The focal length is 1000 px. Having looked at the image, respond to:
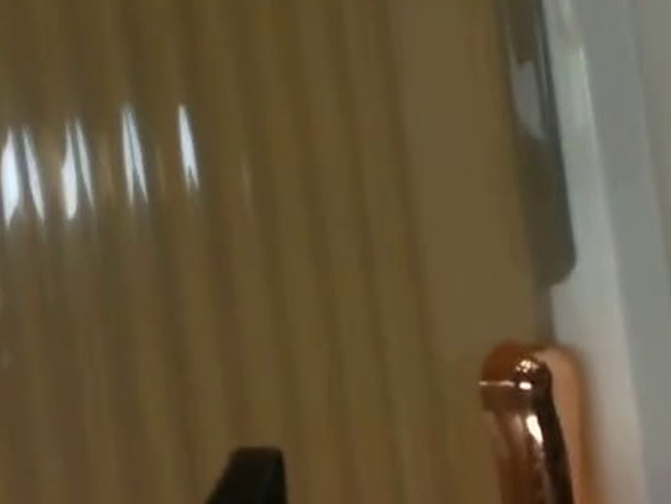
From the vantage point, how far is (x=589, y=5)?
0.175 m

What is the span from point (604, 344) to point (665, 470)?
0.075ft

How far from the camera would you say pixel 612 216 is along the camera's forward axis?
170 millimetres

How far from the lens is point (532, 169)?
0.586 ft

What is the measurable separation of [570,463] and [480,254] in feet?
0.126

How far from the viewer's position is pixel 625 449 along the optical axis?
169mm

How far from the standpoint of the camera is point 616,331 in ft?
0.557

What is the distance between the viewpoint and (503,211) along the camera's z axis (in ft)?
0.587

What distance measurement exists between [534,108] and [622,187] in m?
0.021

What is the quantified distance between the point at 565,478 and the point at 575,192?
48mm

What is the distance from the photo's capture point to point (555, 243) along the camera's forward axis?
0.578ft

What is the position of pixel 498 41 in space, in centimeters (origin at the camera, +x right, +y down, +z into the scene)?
(2.9, -3.8, 18.1)

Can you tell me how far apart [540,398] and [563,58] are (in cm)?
5.8

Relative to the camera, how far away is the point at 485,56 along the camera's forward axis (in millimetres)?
182

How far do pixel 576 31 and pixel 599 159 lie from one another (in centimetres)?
2.2

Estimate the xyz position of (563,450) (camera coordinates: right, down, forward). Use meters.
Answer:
(0.037, 0.033, 0.167)

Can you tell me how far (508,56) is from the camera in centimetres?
18.1

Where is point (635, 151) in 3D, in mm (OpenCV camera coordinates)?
(52, -18, 177)
